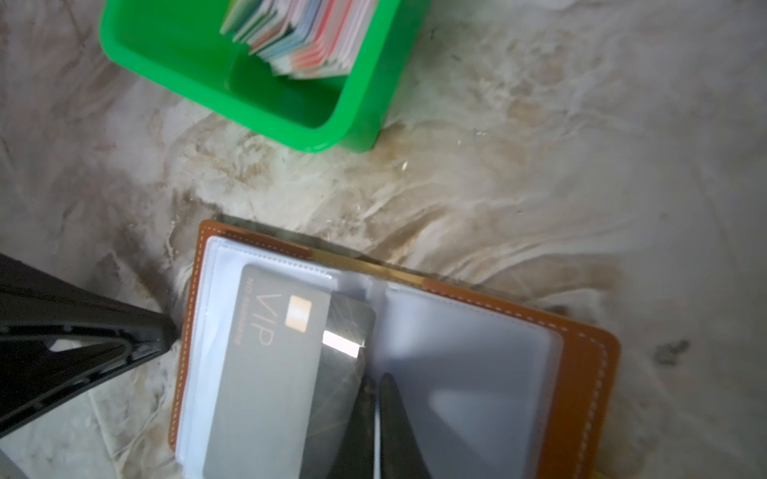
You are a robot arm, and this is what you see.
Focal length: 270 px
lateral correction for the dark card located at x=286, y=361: left
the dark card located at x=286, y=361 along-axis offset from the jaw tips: 0.6 centimetres
